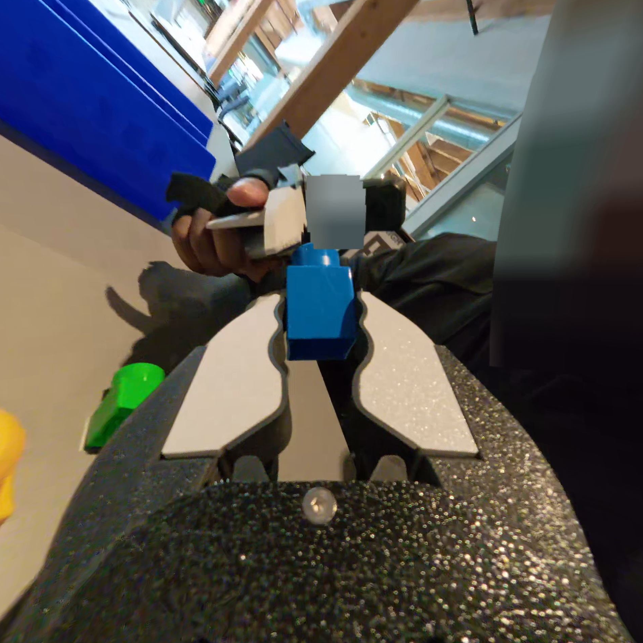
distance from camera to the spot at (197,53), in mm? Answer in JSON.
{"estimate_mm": 3917}
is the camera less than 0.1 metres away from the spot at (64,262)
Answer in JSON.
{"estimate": false}
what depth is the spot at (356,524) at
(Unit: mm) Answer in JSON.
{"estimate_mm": 48}
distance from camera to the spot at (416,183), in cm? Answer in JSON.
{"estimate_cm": 441.4}
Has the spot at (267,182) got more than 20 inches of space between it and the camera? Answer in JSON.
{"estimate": false}
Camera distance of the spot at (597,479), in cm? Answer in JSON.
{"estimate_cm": 21.2}
